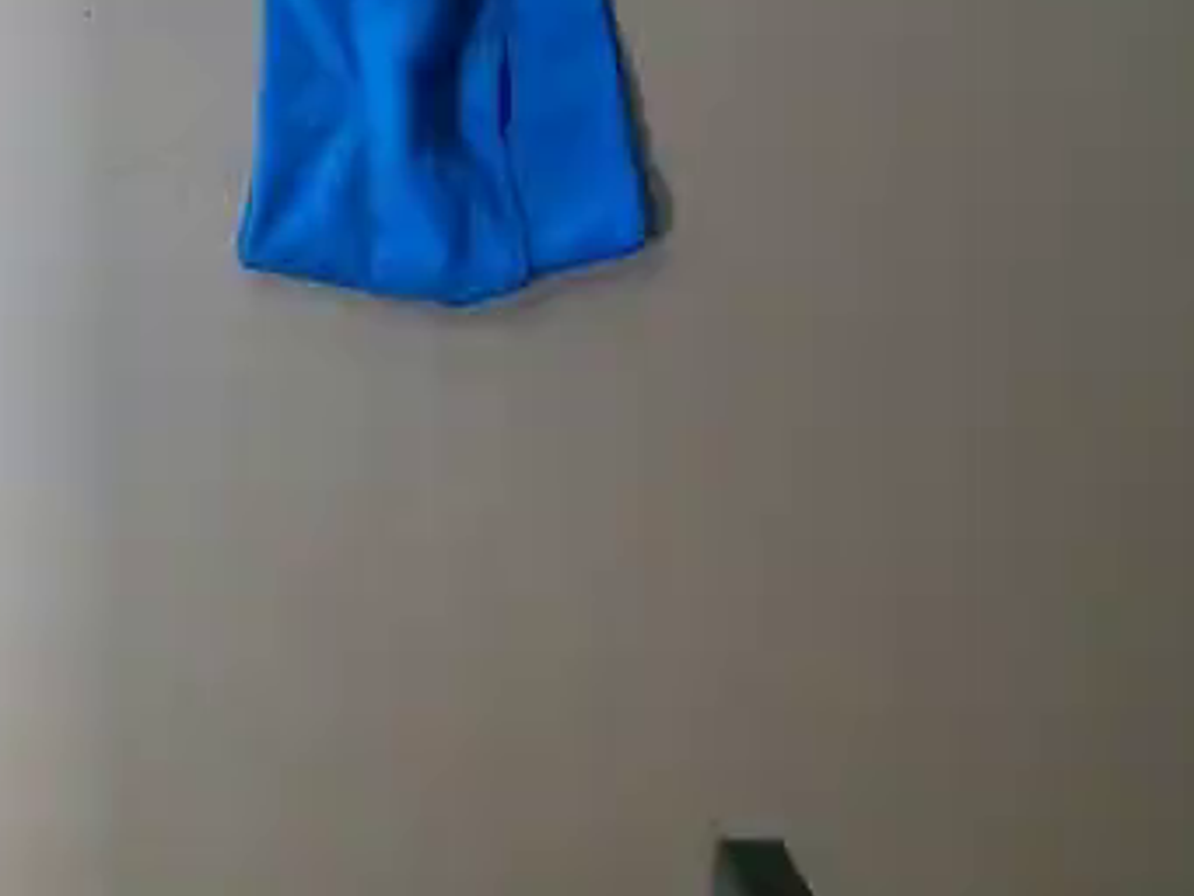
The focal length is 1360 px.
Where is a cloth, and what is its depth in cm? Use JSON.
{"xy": [442, 159], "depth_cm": 53.1}
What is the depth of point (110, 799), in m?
0.621
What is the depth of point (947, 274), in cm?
56.0
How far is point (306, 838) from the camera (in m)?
0.626
